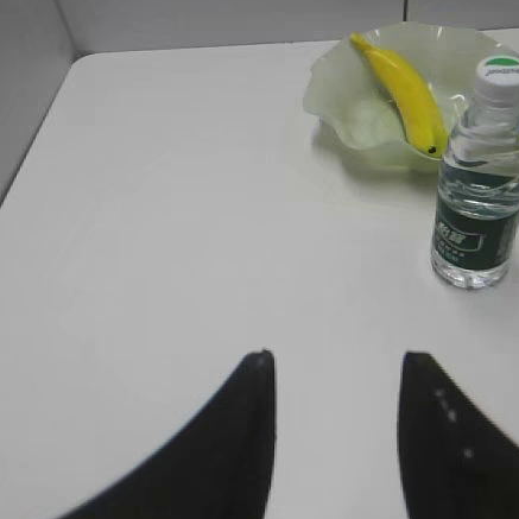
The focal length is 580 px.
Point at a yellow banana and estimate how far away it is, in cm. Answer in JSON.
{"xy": [399, 82], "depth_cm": 56.3}
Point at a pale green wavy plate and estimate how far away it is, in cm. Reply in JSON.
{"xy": [335, 87], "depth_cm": 58.6}
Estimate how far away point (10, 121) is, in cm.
56.1
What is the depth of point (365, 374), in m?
0.393
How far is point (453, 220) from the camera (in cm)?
39.1
